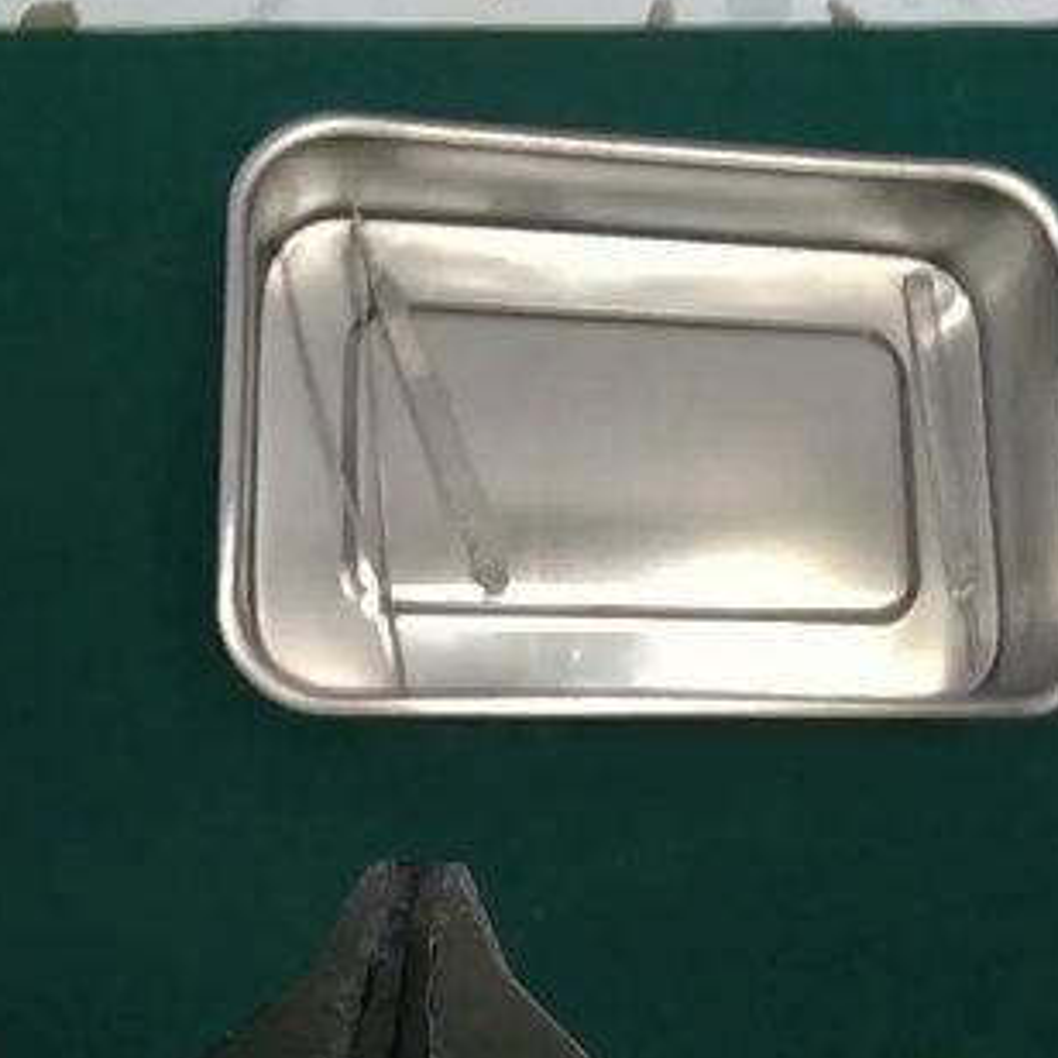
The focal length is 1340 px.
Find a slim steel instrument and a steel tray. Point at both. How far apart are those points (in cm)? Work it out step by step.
Slim steel instrument: pixel (427, 410), depth ≈ 39.1 cm
Steel tray: pixel (654, 681), depth ≈ 38.7 cm
Difference across the image ≈ 10.3 cm
Depth difference = 39.1 - 38.7 = 0.4 cm
Straight-line distance = √(difference across the image² + depth difference²) = √(10.3² + 0.4²) = 10.3 cm
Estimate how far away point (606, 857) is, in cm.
37.8
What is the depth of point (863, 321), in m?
0.42
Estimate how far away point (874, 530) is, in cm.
40.7
